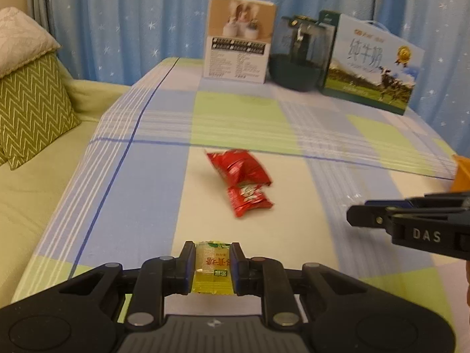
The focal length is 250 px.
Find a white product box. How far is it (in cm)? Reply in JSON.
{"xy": [239, 58], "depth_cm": 46.6}
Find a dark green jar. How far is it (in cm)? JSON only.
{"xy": [298, 65], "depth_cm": 47.0}
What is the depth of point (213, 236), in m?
0.21
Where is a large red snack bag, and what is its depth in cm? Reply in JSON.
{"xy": [238, 170], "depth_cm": 23.2}
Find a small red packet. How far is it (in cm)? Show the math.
Position in the image: (248, 200)
Endpoints: (231, 204), (264, 193)
Apparent size = √((264 − 231)² + (204 − 193)²) = 35 px
Actual size ≈ 3.3 cm
Distance from the camera = focal length × actual size / apparent size = 250 × 3.3 / 35 = 23.6 cm
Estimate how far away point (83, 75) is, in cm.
103.9
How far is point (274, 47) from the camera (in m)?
0.48
